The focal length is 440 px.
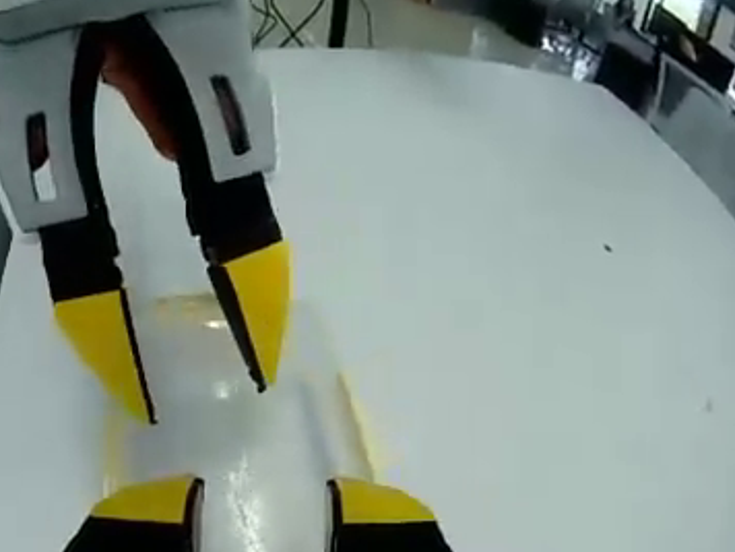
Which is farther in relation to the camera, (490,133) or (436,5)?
(436,5)

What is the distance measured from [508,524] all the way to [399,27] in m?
3.787

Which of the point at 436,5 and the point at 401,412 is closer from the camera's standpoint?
the point at 401,412

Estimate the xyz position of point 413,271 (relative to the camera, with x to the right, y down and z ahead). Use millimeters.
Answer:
(38, -3, 350)

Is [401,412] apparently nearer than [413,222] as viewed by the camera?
Yes

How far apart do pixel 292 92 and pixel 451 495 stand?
1.591 feet

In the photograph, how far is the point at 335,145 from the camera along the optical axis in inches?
17.72

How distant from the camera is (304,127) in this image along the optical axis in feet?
1.521

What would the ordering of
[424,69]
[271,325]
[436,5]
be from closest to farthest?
[271,325] < [424,69] < [436,5]

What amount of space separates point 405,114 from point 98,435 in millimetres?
492

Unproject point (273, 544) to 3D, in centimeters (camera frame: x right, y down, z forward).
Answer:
(-4.1, 14.3, 19.7)

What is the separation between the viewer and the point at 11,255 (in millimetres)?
265

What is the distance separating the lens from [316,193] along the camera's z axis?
0.389 m

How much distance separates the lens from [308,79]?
554 millimetres

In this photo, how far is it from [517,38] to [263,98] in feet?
16.621

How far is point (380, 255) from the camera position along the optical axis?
13.93 inches

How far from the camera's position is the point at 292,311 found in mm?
299

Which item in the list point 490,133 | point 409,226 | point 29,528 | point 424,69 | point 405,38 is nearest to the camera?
point 29,528

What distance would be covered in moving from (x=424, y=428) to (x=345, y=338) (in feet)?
0.268

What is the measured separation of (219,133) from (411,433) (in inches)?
8.33

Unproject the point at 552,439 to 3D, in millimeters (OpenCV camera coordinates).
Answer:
(138, 113, 278)

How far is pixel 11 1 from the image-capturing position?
0.207ft

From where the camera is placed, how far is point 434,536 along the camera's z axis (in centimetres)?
8.3
